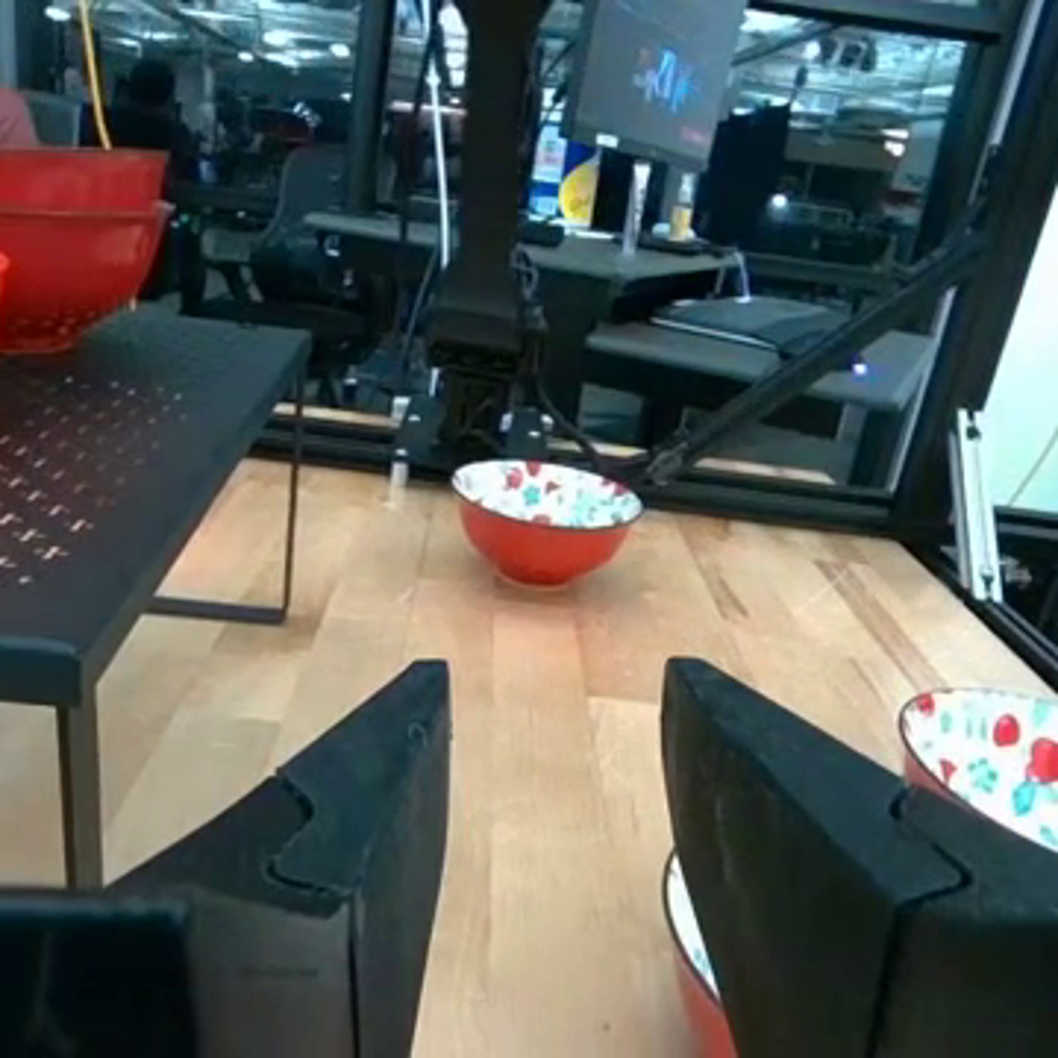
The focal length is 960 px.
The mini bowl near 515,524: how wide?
Somewhere near 10cm.
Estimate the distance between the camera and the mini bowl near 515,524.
I'd say 55cm.
